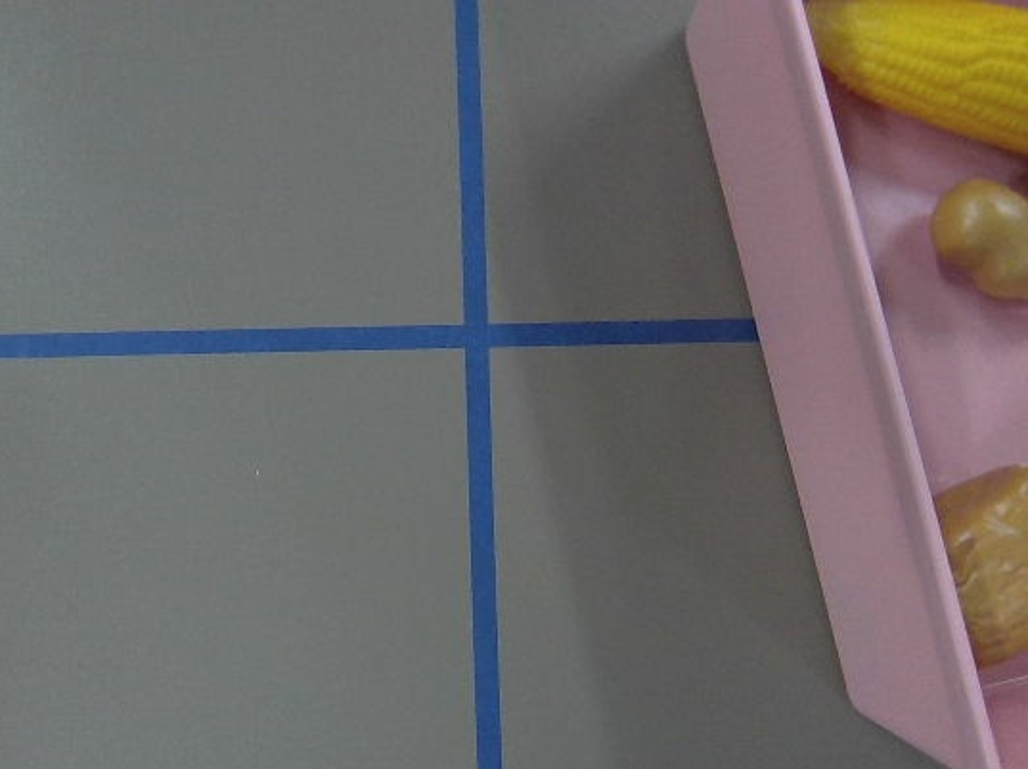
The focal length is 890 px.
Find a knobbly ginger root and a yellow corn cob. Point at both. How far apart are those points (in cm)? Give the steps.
Knobbly ginger root: at (979, 228), depth ≈ 34.3 cm
Yellow corn cob: at (944, 62), depth ≈ 33.9 cm
Offset across the image ≈ 6.5 cm
Depth offset = 34.3 - 33.9 = 0.4 cm
Distance = sqrt(offset across the image^2 + depth offset^2) = sqrt(6.5^2 + 0.4^2) = 6.5 cm
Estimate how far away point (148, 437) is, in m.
0.363
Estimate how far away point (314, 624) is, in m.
0.359
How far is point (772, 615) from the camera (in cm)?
36.3
